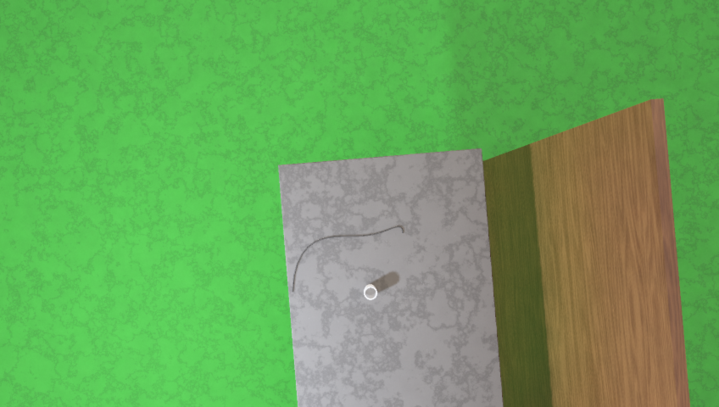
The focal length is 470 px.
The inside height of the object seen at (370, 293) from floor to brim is 3.9 cm.
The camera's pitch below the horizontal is 90 degrees.
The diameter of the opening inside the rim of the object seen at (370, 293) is 2.7 cm.
